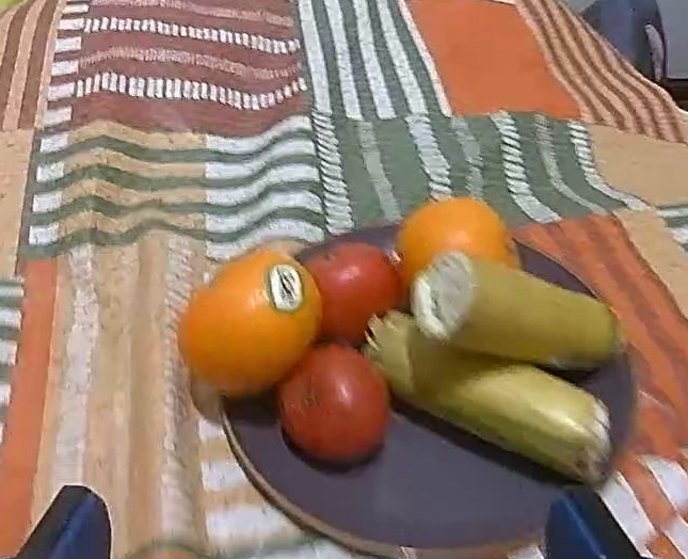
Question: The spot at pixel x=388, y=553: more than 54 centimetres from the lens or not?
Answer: nope

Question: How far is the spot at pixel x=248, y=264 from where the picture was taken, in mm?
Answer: 263 millimetres

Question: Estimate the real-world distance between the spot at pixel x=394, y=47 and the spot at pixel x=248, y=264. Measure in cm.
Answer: 33.6 centimetres

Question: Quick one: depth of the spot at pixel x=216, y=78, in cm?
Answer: 46.8 centimetres

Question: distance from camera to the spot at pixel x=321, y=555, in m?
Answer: 0.241 metres

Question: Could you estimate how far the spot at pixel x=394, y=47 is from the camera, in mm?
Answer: 529 millimetres

